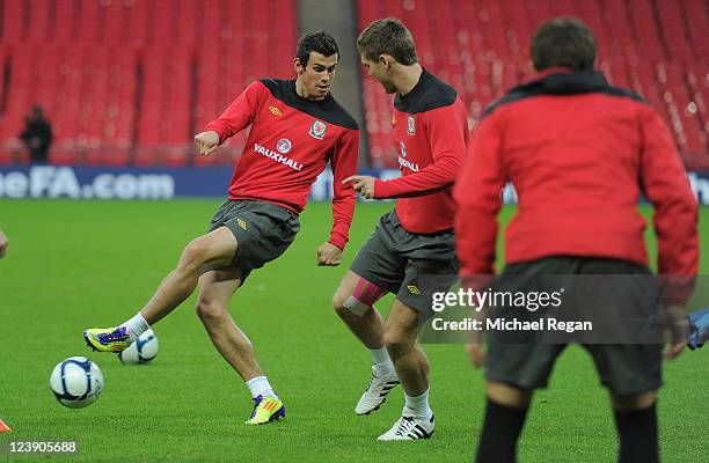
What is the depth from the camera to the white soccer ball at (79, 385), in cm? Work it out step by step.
Edge pixels: (49, 382), (104, 382)
Real span across the view ≈ 30.8 cm
Span in the image = 104 - 49 = 55 px
Focal length ≈ 2490 px
Distance = focal length · real span / span in the image = 2490 · 30.8 / 55 = 1394.4 cm
